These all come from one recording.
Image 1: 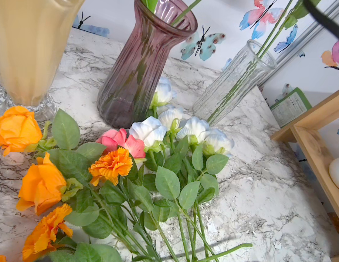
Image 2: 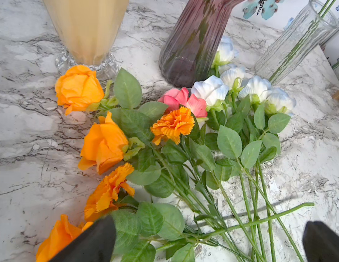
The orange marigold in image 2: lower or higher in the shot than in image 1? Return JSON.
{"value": "higher"}

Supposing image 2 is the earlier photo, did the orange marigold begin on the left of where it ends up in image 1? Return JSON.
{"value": "no"}

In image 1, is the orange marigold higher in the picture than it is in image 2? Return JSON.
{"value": "no"}

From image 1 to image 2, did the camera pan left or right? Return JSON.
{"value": "left"}

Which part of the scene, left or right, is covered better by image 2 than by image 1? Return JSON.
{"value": "left"}

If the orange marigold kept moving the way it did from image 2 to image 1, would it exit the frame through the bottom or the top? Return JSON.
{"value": "the bottom"}

